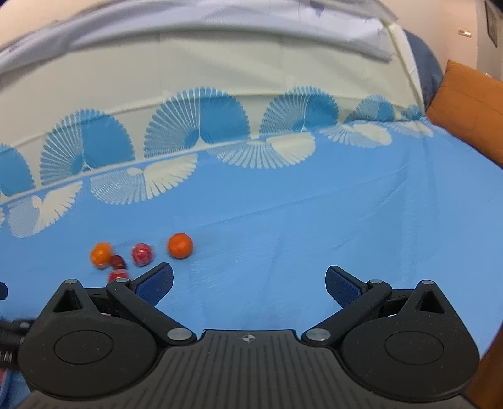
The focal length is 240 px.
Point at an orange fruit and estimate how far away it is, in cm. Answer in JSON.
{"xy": [180, 246], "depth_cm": 31.0}
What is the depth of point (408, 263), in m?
0.272
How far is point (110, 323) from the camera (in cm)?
5.5
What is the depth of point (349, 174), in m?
0.460
